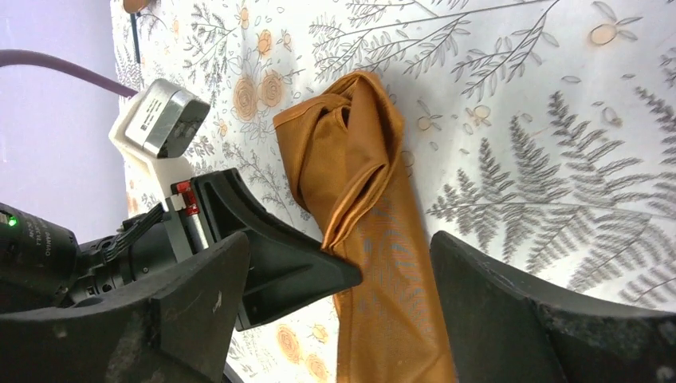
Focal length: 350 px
Question for the scene: gripper goes 0.05 m ahead in its facing direction — is the cloth @ (339,131) still beyond it?
[a] No
[b] Yes
b
Does the ray from the fingers go within 0.04 m of the cloth @ (339,131)?
[a] No
[b] Yes
b
